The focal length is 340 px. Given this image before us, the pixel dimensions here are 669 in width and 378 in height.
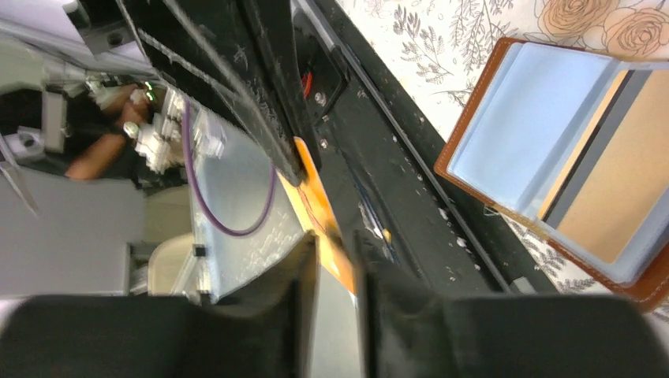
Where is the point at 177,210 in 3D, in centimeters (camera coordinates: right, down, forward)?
(-109.8, 12.1, 232.3)

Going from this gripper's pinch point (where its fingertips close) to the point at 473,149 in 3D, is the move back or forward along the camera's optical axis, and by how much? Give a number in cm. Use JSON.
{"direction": "forward", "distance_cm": 8.4}

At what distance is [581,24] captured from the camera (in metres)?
0.198

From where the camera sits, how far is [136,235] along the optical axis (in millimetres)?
2078

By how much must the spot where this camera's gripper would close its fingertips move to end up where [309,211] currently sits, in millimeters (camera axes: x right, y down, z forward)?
(-13, -10, 13)

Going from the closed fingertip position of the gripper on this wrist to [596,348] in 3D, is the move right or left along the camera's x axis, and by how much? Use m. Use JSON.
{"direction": "right", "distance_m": 0.024}

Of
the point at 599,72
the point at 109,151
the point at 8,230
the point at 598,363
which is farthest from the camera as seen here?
the point at 8,230

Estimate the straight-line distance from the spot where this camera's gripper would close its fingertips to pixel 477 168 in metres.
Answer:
0.128

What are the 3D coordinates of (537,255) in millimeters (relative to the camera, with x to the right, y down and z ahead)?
(118, 37, 200)

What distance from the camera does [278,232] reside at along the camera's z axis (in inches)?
18.21

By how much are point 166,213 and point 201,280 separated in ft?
5.846

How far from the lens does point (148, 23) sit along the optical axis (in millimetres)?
120

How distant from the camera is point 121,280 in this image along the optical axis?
1.930 metres

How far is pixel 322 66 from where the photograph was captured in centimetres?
41.2

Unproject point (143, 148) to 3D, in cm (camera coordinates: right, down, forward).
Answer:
(-74.6, -17.2, 130.5)

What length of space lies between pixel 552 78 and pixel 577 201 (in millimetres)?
76

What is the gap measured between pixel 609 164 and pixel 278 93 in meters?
0.157

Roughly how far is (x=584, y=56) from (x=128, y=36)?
224 millimetres

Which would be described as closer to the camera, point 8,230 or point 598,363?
point 598,363

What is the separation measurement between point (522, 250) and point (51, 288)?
227.4cm

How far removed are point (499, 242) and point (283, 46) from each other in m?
0.192

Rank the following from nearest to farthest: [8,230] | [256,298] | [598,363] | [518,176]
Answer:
[598,363]
[256,298]
[518,176]
[8,230]

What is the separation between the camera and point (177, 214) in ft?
7.620

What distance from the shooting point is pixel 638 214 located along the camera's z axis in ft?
0.463

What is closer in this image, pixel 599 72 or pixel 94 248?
pixel 599 72

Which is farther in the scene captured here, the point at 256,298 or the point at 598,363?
the point at 256,298

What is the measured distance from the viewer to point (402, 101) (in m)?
0.310
